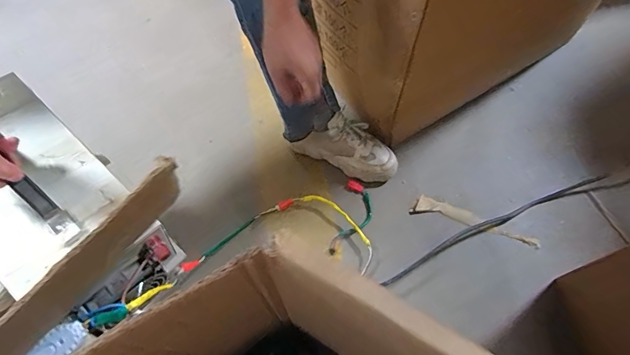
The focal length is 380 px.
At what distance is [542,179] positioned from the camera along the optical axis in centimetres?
79.8

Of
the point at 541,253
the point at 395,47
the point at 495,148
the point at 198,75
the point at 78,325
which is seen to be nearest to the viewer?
the point at 78,325

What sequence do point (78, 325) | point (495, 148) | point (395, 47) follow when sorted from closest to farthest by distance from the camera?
1. point (78, 325)
2. point (395, 47)
3. point (495, 148)

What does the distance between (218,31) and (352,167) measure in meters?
0.546

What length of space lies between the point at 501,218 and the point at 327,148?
1.205 feet

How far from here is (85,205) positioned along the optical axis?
430 mm

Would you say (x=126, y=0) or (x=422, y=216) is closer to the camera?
(x=422, y=216)

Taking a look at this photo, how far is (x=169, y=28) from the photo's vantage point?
102.8cm

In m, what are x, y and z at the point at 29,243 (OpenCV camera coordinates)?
(-0.307, 0.071, 0.406)

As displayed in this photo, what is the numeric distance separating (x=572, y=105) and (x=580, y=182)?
1.007ft

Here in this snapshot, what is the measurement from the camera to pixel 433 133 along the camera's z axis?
2.657 feet

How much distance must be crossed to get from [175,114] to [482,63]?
0.742 metres

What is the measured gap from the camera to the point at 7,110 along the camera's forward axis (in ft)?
1.569

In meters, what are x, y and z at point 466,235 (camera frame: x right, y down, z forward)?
(0.287, 0.110, 0.713)

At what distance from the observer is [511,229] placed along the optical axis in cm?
72.0

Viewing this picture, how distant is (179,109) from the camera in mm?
997

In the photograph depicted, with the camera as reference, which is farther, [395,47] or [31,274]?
[395,47]

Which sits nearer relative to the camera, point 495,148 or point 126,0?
point 495,148

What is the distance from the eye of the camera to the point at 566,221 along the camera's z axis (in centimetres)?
73.5

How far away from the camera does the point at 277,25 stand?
0.399 metres

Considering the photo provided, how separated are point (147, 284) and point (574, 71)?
4.012 feet

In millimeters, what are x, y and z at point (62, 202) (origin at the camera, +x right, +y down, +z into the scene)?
(-283, 28, 422)

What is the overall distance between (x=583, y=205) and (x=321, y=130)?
54.4cm
